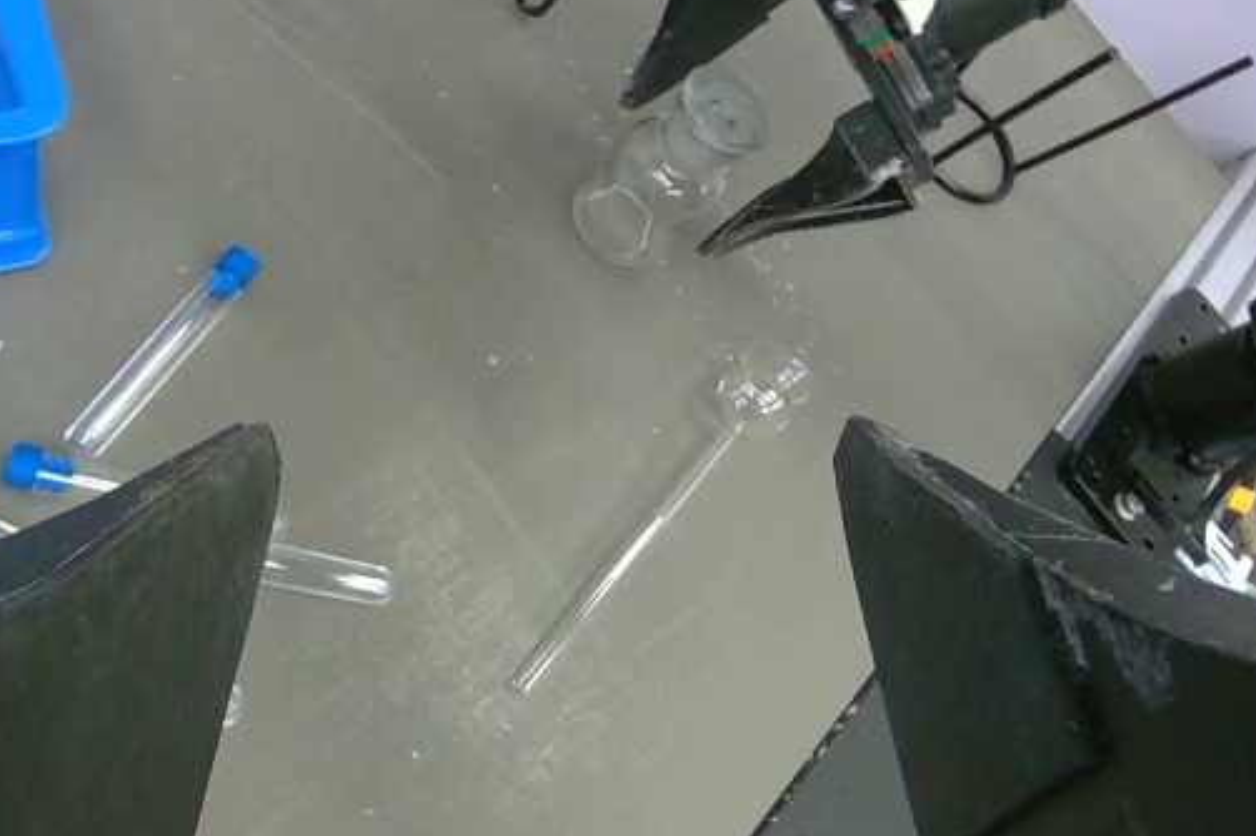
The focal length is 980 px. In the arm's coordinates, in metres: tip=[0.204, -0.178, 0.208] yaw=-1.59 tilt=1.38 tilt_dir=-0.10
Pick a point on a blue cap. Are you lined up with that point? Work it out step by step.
Blue cap: pixel (28, 459)
Where the gripper would land, going straight down: (313, 647)
Offset right in the picture ≈ -0.092 m
Offset up in the picture ≈ 0.044 m
Picture right, in the arm's axes = (cos(yaw), sin(yaw)) = (cos(-1.59), sin(-1.59)) = (-0.019, -1.000)
Picture up, in the arm's axes = (-sin(yaw), cos(yaw)) = (1.000, -0.019)
Move = offset right × picture right + offset up × picture up = -0.092 × (-0.019, -1.000) + 0.044 × (1.000, -0.019) = (0.046, 0.091) m
Goal = tip + move = (0.204, -0.178) + (0.046, 0.091) = (0.250, -0.087) m
Distance to move = √(0.046² + 0.091²) = 0.102 m
Lined up (within 0.02 m)? 0.102 ≥ 0.02, so no
